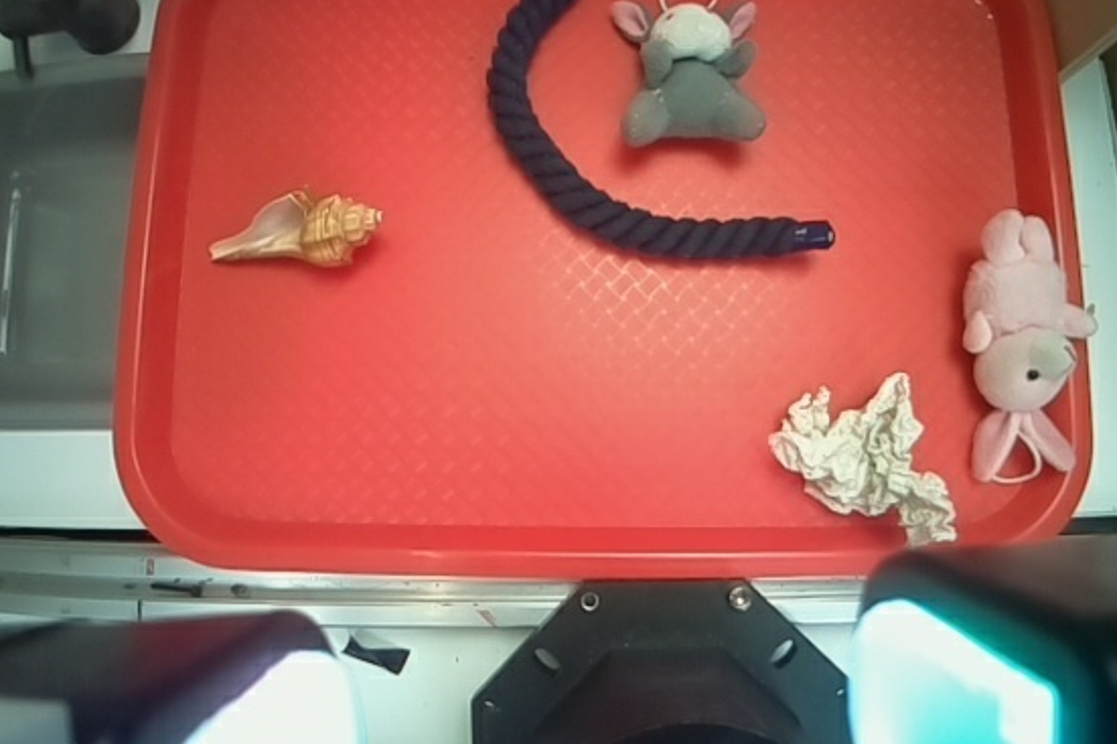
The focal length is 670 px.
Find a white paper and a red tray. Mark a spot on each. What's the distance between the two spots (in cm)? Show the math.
White paper: pixel (862, 457), depth ~ 26.7 cm
Red tray: pixel (564, 513), depth ~ 27.8 cm
Gap across the image ~ 12.3 cm
Depth gap = 27.8 - 26.7 = 1.1 cm
Total distance = sqrt(gap across the image**2 + depth gap**2) = sqrt(12.3**2 + 1.1**2) = 12.3 cm
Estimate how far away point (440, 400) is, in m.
0.28
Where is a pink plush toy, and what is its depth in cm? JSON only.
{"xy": [1020, 339], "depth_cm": 26.6}
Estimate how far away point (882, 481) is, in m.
0.27
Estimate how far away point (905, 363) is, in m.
0.29
